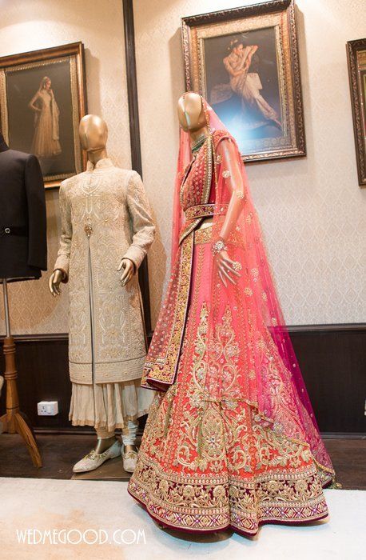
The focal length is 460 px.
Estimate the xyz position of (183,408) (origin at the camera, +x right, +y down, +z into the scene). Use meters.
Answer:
(0.00, 0.51, 1.81)

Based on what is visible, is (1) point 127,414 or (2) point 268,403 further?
(1) point 127,414

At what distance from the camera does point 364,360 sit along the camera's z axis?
8.82ft

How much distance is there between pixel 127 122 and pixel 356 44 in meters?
1.47

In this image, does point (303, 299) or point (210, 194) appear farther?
point (303, 299)

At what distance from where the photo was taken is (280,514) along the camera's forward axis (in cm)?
173

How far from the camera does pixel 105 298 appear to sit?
7.97ft

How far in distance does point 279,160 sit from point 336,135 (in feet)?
1.18

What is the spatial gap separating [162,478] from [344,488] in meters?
0.91

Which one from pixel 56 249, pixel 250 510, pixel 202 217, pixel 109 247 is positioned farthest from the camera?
pixel 56 249

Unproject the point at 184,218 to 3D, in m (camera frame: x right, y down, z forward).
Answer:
(0.01, -0.32, 2.40)

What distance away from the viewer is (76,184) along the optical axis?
8.43 feet

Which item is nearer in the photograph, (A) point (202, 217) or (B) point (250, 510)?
(B) point (250, 510)

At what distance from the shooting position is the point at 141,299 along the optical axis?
258cm

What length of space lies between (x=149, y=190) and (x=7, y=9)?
169cm

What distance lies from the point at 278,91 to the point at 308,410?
187cm

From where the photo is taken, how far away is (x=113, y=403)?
243 centimetres

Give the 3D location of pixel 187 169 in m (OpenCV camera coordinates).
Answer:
(0.02, -0.53, 2.17)

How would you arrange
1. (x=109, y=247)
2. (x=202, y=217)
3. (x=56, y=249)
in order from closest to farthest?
(x=202, y=217)
(x=109, y=247)
(x=56, y=249)

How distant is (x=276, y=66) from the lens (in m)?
2.78

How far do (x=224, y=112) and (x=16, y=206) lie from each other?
4.54ft

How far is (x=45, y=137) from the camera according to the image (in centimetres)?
311

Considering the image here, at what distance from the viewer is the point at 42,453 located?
276cm
